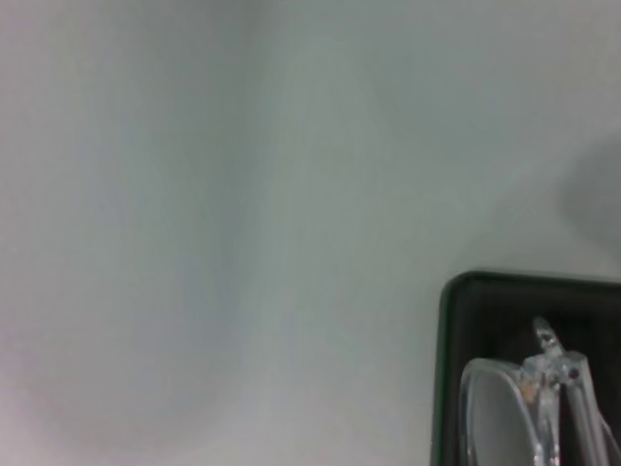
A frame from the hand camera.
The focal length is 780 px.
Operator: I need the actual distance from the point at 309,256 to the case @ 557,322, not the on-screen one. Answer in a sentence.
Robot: They're about 7.6cm apart.
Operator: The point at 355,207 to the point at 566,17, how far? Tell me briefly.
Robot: About 9.0cm.
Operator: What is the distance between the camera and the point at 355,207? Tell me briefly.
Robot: Around 24.3cm.
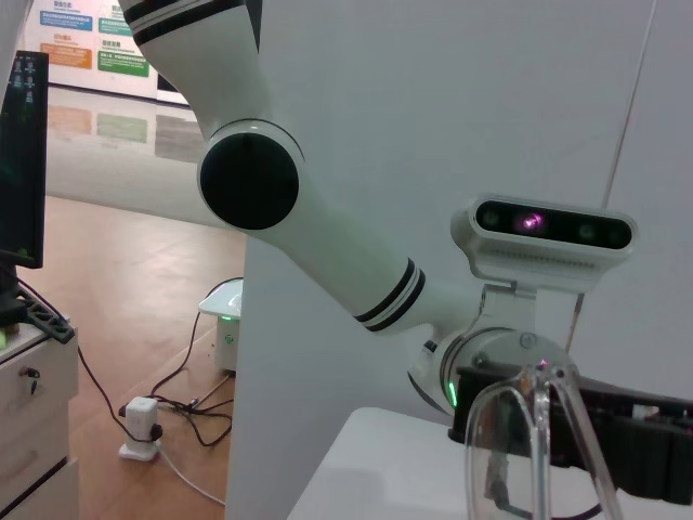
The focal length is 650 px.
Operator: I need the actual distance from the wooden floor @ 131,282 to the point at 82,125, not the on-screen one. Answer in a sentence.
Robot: They're about 195.3cm apart.
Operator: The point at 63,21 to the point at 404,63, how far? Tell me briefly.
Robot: About 441.3cm.
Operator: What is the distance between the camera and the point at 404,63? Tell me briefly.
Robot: Around 66.9cm.
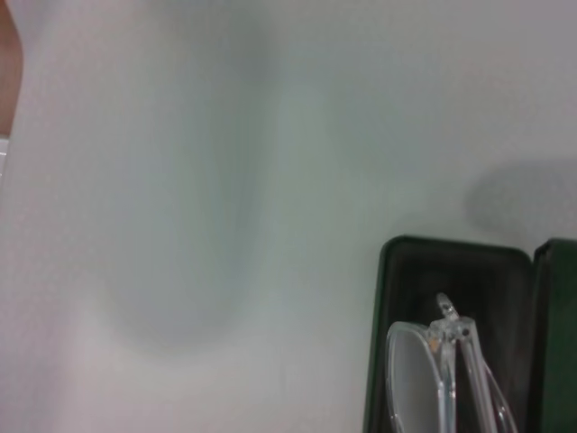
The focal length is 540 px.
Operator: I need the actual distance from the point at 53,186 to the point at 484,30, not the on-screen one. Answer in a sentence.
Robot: They're about 21.9cm apart.
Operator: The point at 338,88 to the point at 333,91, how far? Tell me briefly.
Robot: About 0.3cm.
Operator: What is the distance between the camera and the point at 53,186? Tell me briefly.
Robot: Around 26.2cm.
